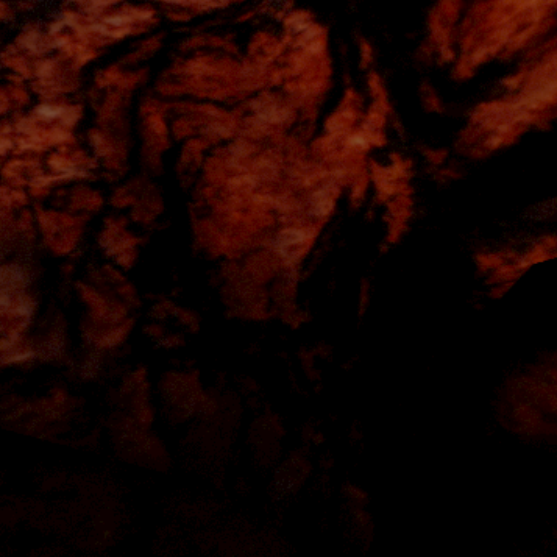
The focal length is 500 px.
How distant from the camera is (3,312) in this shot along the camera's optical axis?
4540 millimetres

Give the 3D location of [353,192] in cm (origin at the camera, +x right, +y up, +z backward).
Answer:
(70, 82, -464)

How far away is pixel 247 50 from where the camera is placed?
15.9ft

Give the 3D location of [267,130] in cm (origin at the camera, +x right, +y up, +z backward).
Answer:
(-11, 148, -482)

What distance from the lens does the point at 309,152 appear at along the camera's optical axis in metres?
4.72

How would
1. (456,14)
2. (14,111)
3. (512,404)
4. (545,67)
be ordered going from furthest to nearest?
(512,404), (14,111), (456,14), (545,67)

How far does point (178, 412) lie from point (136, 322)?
95cm

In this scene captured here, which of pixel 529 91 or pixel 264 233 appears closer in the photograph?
pixel 529 91

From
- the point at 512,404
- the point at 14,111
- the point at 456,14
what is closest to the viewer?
the point at 456,14

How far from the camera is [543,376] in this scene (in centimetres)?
601

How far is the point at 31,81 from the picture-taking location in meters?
4.58

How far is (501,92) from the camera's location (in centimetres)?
395

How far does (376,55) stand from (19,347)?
417cm

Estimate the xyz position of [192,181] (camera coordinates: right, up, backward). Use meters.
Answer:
(-0.85, 0.97, -4.85)

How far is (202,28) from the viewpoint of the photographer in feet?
15.7

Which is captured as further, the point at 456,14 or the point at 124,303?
the point at 124,303

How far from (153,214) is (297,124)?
172cm

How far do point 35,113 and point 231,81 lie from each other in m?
1.89

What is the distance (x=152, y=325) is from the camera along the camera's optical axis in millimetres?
4925

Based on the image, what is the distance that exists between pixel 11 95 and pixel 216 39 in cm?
203

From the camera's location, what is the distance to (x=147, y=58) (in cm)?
470

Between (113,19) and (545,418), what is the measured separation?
21.6ft

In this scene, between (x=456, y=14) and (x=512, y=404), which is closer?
(x=456, y=14)
